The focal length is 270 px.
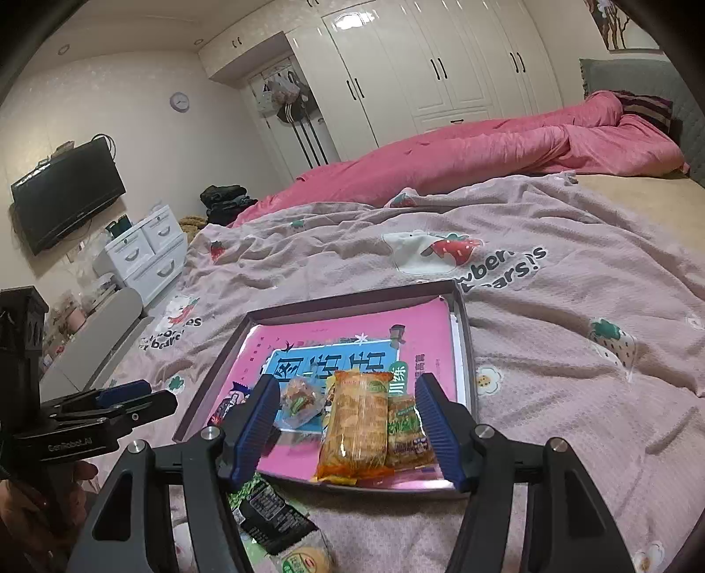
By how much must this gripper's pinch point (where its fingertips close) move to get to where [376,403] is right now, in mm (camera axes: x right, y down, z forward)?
(20, 36, 68)

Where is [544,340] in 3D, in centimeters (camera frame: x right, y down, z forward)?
(18.4, 3.1, 20.6)

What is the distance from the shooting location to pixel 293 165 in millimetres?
3074

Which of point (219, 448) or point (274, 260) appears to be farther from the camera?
point (274, 260)

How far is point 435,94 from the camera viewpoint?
5.768 ft

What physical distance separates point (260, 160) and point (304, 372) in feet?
10.705

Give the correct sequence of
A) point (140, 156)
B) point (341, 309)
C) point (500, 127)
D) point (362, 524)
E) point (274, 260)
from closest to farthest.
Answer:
point (362, 524)
point (341, 309)
point (274, 260)
point (500, 127)
point (140, 156)

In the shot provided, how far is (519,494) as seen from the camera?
12.2 centimetres

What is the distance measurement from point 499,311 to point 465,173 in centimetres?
49.3

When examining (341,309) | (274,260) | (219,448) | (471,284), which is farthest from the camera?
(274,260)

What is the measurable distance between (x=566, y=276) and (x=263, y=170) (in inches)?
131.34

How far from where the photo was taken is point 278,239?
2.082 feet

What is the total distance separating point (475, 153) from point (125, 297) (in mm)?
1552

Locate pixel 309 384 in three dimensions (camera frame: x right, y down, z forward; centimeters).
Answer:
(-3.7, 7.0, 24.1)

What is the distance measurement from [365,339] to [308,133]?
3.304 meters

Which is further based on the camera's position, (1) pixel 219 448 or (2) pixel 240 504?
(2) pixel 240 504

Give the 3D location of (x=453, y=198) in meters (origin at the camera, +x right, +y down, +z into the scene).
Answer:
(0.201, -0.213, 0.468)

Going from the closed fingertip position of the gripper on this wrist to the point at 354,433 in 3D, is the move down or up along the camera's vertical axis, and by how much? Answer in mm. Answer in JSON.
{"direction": "down", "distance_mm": 51}

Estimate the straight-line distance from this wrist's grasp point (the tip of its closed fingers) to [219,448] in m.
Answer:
0.073

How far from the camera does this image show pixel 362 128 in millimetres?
2131

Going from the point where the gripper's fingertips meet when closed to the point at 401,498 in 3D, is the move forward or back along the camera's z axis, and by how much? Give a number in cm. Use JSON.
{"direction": "forward", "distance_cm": 2.5}

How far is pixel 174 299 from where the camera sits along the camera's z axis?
2.044ft

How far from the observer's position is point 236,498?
16.5cm

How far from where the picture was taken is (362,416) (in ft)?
0.613

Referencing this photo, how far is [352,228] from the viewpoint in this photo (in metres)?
0.547

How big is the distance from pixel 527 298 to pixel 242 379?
0.350m
